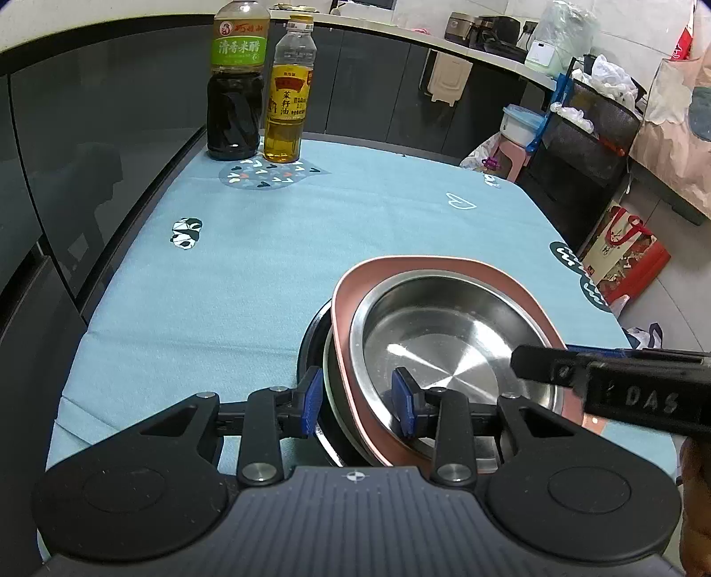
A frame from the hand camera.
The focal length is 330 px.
Operator: Pick the farther one: the oil bottle at column 286, row 102 or the steel bowl at column 444, row 337.
Robot: The oil bottle is the farther one.
Operator: Tell me if the red bag at column 622, row 257 is nearer to the camera than 56cm. (Y/N)
Robot: N
Operator: How far back from the lens is the dark vinegar bottle at column 235, row 89, in centimetres?
Robot: Looks like 36.5cm.
Operator: How much distance separates the camera from the pink plate at column 347, row 302, in centimetres?
Robot: It's about 16.8cm away.
Operator: Of the spot at column 325, row 237 and the blue tablecloth at column 221, row 266, which is a longer way from the camera?
Robot: The spot at column 325, row 237 is the more distant one.
Operator: Give me the range from the camera to the spot at column 555, row 295. Measure in centimetres.
Robot: Estimated at 36.8cm.
